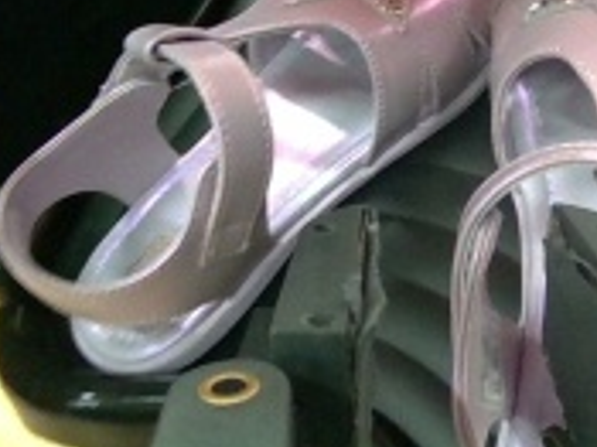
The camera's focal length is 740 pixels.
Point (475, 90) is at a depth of 20.9 cm.
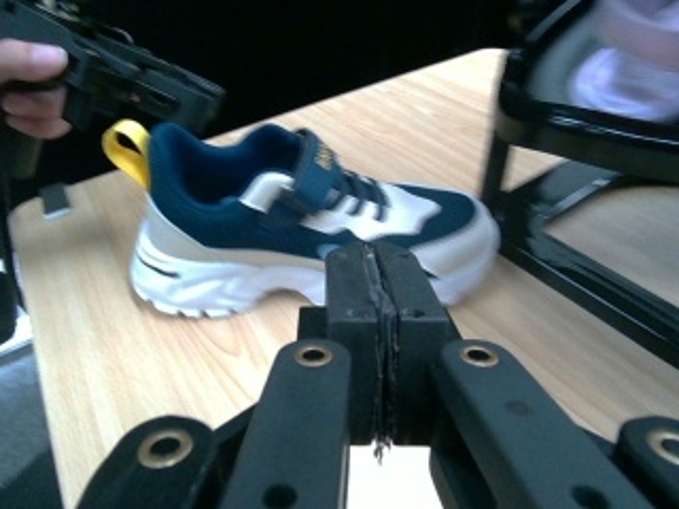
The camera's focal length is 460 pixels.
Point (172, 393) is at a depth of 24.3 cm.
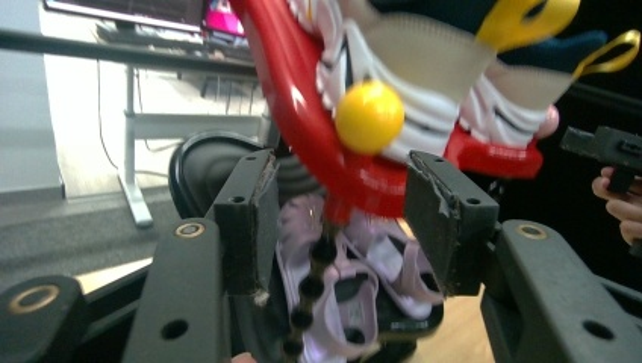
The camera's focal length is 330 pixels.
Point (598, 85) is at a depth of 104.8 cm.
